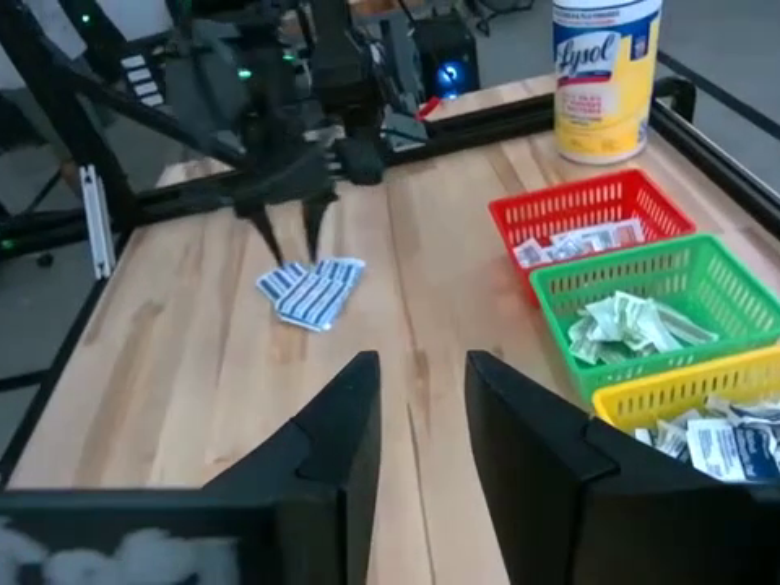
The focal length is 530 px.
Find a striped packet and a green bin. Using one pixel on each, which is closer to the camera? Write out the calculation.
Striped packet: at (277, 283), depth ≈ 59.4 cm
Green bin: at (681, 270), depth ≈ 44.2 cm
Comparison: 44.2 < 59.4
Closer to the camera: green bin
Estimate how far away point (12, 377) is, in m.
1.995
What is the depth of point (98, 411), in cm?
50.7
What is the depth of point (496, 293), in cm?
50.9
